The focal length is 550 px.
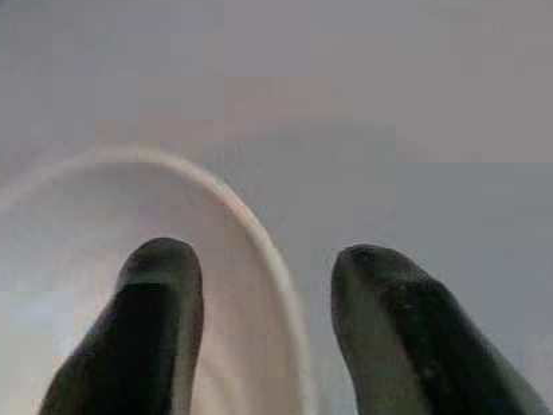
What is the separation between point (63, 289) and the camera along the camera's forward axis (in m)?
0.181

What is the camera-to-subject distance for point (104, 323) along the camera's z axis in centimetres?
7.0

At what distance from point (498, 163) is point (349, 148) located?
0.135ft

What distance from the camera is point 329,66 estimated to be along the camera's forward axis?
18.9 centimetres

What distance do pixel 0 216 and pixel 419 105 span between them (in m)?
0.137

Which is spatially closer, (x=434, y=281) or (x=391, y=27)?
(x=434, y=281)

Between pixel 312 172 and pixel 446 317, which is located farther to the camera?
pixel 312 172

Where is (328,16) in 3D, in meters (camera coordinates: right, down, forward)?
(0.018, -0.069, 0.202)

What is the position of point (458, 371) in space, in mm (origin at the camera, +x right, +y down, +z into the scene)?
(21, 19, 65)

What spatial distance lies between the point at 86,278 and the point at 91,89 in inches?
4.34

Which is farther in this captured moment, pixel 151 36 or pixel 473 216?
pixel 151 36

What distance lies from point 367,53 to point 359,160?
44 mm

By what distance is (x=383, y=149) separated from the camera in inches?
6.39

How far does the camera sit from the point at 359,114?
17.3 cm

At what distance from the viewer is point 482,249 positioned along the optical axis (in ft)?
0.449

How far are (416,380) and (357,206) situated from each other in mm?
90

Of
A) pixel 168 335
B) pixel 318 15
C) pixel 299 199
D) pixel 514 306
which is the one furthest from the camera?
pixel 318 15

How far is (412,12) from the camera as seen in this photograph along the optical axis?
18.5 cm

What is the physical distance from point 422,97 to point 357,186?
34 millimetres

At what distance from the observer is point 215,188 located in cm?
15.2

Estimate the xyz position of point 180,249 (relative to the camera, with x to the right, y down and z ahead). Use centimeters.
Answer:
(-1.7, 0.7, 9.4)

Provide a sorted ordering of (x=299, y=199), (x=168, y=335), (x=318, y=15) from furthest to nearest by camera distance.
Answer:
(x=318, y=15) > (x=299, y=199) > (x=168, y=335)

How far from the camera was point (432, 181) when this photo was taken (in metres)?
0.151
